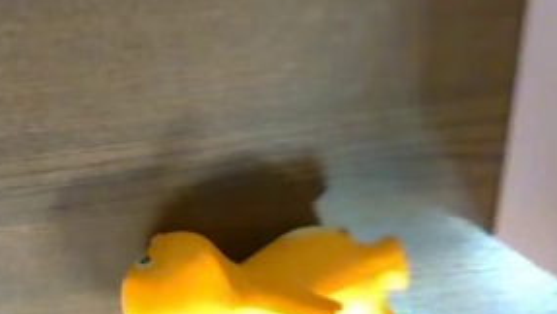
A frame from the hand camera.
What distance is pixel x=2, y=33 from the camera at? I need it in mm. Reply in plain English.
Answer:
From the viewpoint of this photo, pixel x=2, y=33 is 289mm away.
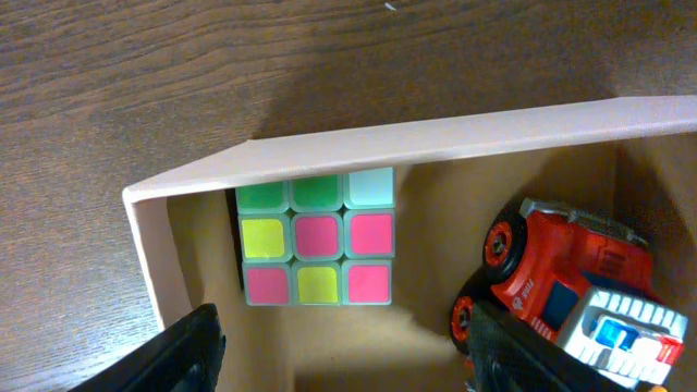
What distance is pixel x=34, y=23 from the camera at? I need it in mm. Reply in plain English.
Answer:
From the viewpoint of this photo, pixel x=34, y=23 is 165mm away.
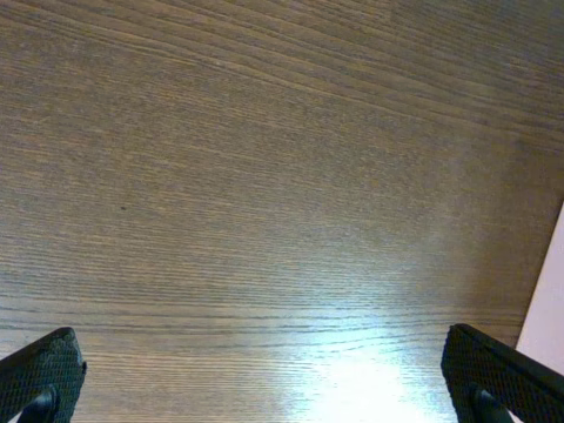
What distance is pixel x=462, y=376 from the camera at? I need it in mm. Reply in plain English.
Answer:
From the viewpoint of this photo, pixel x=462, y=376 is 89mm away.
